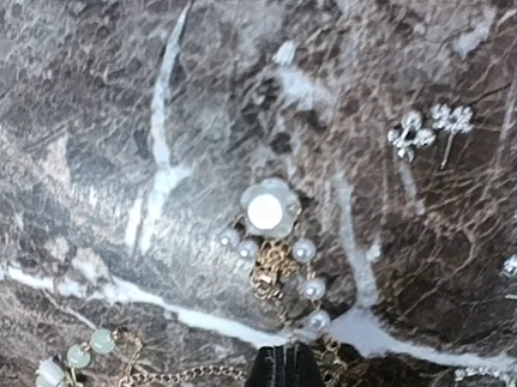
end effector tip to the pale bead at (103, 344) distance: 63 millimeters
